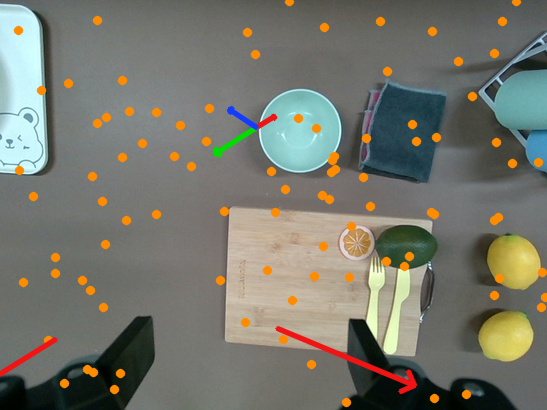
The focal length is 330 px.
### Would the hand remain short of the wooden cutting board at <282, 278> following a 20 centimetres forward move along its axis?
Yep

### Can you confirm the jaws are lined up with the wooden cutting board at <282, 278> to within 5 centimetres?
Nope

